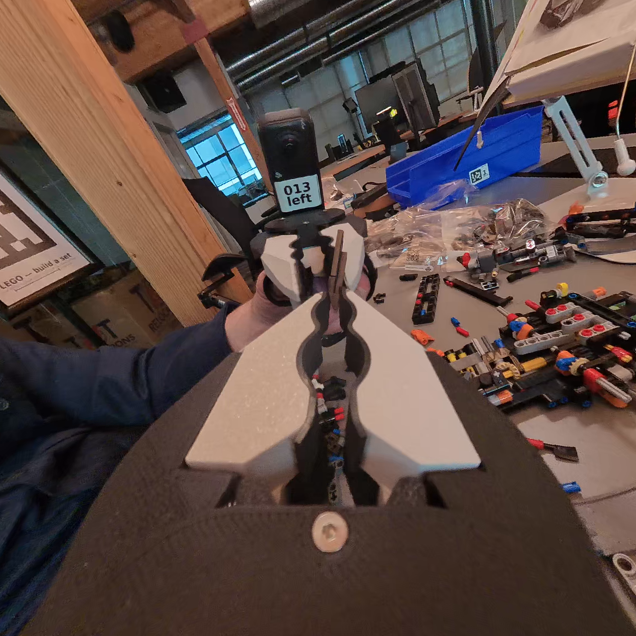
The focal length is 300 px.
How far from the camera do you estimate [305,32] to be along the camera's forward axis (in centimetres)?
490.1

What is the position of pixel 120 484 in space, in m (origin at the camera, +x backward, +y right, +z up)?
(-0.061, -0.038, -0.033)

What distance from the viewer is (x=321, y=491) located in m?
0.211

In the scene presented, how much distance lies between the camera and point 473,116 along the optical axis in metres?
2.569

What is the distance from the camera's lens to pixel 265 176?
4998mm

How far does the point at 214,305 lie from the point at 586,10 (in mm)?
697

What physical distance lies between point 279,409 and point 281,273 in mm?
119

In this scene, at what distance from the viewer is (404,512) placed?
51mm

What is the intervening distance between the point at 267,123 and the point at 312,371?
0.218 meters

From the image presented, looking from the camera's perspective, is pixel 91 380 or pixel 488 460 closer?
pixel 488 460

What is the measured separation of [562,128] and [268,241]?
41.0 centimetres

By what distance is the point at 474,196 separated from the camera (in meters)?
0.617

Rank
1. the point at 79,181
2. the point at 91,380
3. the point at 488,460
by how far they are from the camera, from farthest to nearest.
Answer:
the point at 79,181
the point at 91,380
the point at 488,460

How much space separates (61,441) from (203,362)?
16.3cm

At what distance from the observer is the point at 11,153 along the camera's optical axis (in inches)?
126.57

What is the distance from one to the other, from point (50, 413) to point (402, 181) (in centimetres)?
84.6

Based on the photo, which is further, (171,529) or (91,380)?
(91,380)

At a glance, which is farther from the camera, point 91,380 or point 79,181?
point 79,181

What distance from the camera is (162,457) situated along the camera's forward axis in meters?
0.066

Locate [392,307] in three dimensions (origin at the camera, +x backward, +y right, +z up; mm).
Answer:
(-400, 101, 13)

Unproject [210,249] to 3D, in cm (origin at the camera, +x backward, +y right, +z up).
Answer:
(-84.9, -28.9, 18.8)

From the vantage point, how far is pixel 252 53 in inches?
192.50

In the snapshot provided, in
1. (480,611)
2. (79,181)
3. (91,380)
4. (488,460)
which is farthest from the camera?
(79,181)
